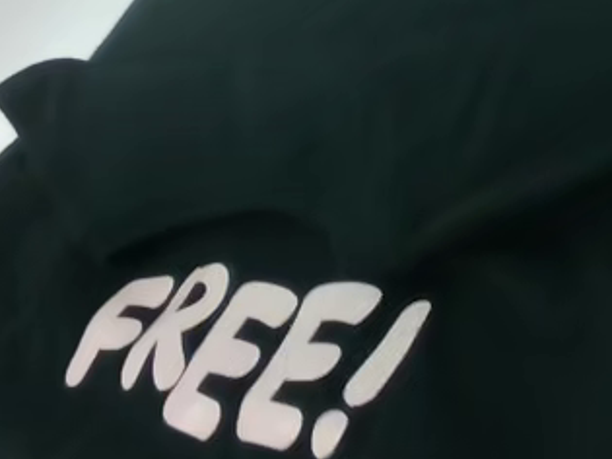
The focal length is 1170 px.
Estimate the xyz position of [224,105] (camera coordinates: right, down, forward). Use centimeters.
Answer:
(-3.4, -5.1, 49.4)

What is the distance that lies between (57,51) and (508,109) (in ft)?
1.389

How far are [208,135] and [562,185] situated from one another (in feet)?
0.659

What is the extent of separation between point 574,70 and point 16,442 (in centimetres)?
24.7

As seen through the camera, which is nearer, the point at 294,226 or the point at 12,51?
the point at 294,226

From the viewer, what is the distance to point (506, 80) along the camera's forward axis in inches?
14.61

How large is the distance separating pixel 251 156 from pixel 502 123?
0.127 metres

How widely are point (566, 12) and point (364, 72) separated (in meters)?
0.091

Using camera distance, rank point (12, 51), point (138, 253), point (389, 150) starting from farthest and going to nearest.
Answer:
1. point (12, 51)
2. point (138, 253)
3. point (389, 150)

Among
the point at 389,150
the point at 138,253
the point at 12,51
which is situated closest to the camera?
the point at 389,150

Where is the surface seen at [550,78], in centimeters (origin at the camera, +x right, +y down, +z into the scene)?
(7.5, -4.6, 35.6)

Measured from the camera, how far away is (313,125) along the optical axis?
43.8cm

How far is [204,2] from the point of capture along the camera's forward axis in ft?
1.938

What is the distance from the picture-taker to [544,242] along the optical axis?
1.047 feet

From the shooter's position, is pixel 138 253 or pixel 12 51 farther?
pixel 12 51

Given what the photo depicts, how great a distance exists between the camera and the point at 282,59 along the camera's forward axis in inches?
19.25

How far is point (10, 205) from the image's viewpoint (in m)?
0.594

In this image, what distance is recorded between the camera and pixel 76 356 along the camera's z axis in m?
0.462

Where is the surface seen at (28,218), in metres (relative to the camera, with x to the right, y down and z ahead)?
(-0.129, -0.006, 0.571)

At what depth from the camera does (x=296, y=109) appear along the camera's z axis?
453mm

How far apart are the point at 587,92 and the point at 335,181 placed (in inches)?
4.02

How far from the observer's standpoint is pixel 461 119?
0.376m
